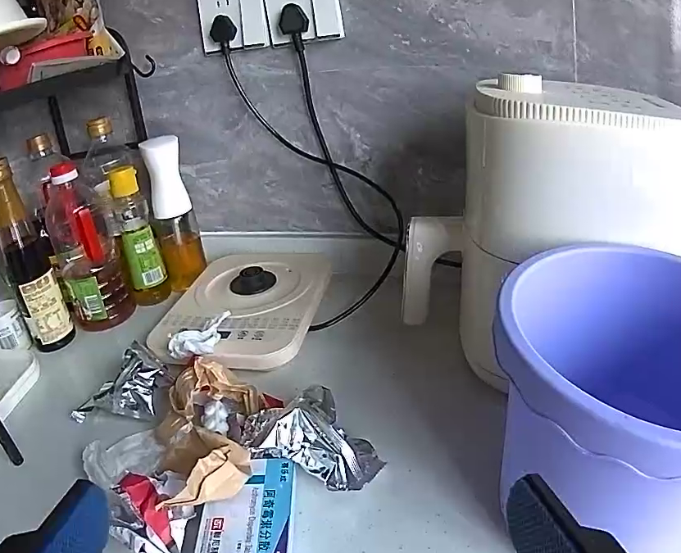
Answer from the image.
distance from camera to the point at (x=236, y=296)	57.0 centimeters
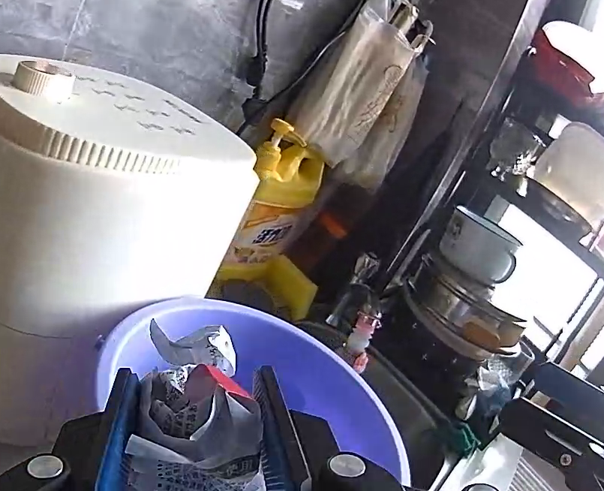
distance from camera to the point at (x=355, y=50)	57.4 centimeters
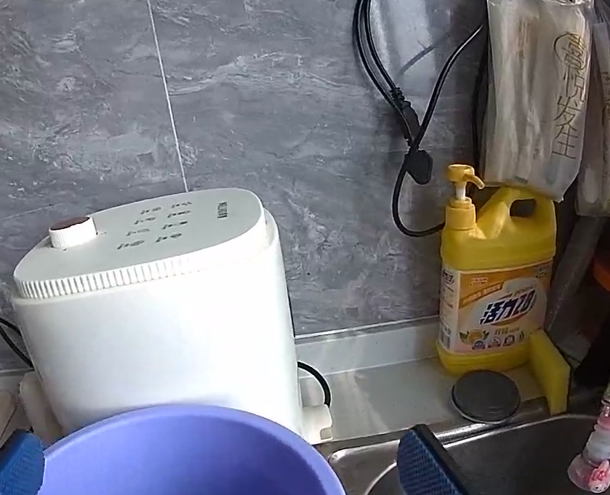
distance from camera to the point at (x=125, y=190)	44.5 centimeters
